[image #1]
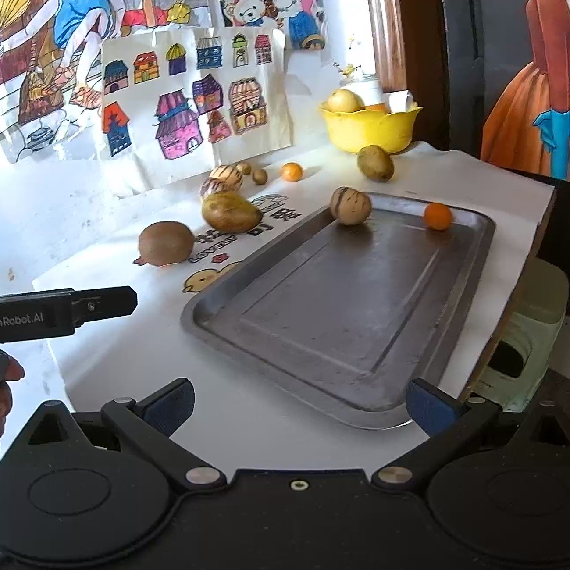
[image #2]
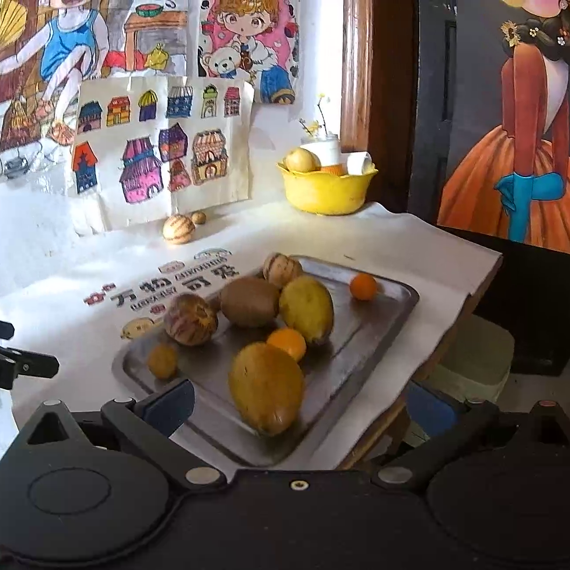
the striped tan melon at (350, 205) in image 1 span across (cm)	4.6
